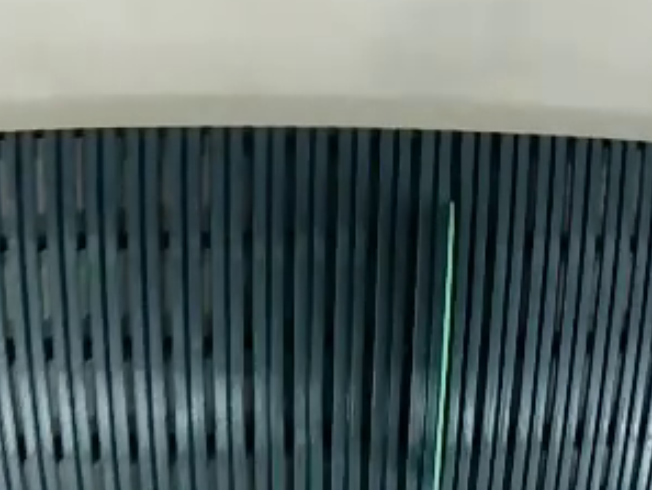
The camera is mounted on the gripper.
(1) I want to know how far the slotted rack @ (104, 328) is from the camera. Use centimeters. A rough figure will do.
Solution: 30 cm.
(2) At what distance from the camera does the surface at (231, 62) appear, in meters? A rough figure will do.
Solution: 0.31 m.
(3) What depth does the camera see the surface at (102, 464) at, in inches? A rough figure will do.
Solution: 12 in.
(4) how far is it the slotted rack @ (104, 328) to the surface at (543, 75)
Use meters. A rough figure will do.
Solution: 0.21 m.
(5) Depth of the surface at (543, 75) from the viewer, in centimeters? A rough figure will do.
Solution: 32 cm.
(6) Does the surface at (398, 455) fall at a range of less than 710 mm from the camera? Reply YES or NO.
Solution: YES.
